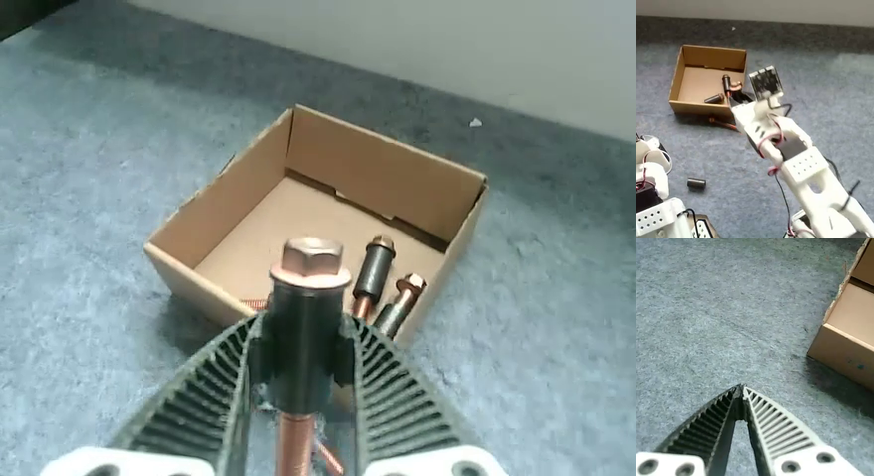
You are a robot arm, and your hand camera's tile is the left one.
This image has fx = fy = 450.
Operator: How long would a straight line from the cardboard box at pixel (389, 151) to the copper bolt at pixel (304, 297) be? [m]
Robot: approx. 0.211m
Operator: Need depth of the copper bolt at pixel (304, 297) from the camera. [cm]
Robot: approx. 10.7cm
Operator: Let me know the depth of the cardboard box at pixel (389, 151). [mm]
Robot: approx. 299mm
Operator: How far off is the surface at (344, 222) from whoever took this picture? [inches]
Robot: approx. 12.8in
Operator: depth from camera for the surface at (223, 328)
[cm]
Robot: approx. 28.0cm
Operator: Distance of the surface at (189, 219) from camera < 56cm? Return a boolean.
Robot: true
